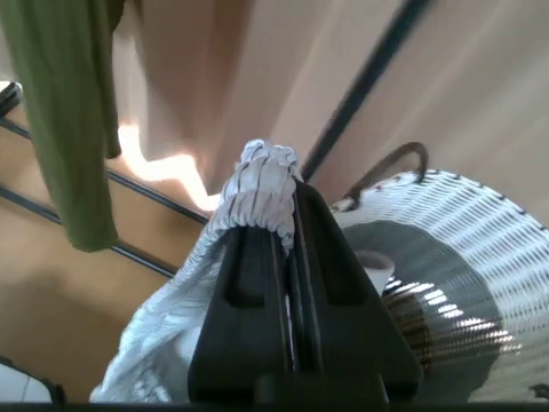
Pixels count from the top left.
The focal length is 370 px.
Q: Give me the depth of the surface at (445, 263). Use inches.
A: Around 28.6 in.
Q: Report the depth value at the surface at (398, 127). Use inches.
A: Around 26.1 in.
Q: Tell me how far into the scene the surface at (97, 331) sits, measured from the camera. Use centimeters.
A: Depth: 69.8 cm.
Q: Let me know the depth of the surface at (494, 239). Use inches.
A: Estimated at 25.8 in.
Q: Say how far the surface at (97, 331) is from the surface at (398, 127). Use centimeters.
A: Approximately 67.5 cm.
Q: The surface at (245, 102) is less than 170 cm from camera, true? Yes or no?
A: yes
